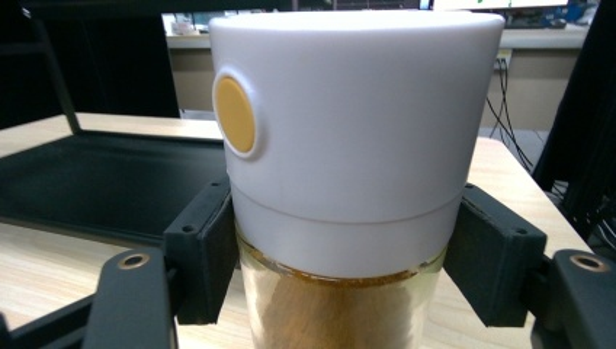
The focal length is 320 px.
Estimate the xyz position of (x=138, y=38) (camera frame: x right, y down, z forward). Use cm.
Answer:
(-72.1, -58.9, 134.2)

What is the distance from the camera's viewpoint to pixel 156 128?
20.02 inches

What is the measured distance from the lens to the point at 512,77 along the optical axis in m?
1.299

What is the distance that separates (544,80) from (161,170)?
1.500 metres

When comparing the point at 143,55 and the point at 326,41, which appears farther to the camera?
the point at 143,55

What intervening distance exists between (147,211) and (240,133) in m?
0.256

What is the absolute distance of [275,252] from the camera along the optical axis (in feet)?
0.224

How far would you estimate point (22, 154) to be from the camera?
1.323 ft

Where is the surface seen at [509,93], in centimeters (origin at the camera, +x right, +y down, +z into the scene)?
(85.6, -34.9, 132.7)

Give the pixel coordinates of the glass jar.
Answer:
(342, 306)

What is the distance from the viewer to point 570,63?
1222mm

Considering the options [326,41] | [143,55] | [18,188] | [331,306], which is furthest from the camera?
[143,55]

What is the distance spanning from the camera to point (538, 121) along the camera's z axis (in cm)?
133.7

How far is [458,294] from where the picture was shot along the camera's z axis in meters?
0.200

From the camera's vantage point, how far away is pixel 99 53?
1350 millimetres

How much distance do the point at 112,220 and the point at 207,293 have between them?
239 millimetres

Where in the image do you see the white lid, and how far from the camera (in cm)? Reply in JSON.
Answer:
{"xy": [356, 122], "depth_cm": 5.2}

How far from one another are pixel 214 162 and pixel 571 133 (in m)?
1.222

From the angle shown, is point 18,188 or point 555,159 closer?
point 18,188
